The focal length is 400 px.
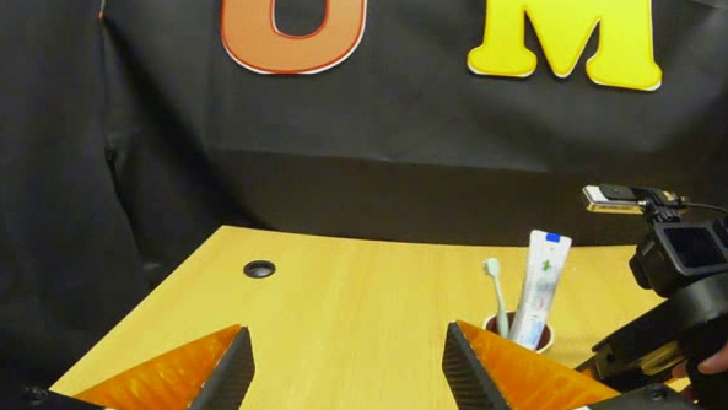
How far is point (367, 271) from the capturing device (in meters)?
0.564

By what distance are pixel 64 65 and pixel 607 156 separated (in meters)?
0.918

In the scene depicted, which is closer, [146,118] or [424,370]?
[424,370]

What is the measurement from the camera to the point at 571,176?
22.15 inches

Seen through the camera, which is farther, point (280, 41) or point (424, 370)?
point (280, 41)

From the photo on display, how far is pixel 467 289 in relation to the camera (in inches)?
20.65

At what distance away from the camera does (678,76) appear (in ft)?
1.543

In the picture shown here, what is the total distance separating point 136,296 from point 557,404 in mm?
846

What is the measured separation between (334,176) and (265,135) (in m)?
0.134

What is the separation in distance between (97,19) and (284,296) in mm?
631

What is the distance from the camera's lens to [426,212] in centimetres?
62.1

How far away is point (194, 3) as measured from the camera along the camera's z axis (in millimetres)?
540

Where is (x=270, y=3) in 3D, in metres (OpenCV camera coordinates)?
(-0.150, -0.366, 0.541)

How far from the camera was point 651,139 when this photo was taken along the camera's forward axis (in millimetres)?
521

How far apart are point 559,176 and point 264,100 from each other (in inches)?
19.21

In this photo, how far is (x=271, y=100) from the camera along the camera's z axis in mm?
586

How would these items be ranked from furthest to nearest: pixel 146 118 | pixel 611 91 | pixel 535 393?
pixel 146 118 > pixel 611 91 > pixel 535 393

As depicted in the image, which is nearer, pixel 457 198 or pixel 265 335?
pixel 265 335

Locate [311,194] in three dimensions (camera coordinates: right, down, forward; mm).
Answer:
(-86, -19, 632)

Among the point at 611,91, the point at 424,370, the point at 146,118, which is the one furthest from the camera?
the point at 146,118

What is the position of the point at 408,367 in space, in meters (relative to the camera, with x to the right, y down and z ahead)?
(0.048, 0.201, 0.391)

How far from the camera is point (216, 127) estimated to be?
0.610 m

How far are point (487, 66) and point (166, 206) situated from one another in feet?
2.066
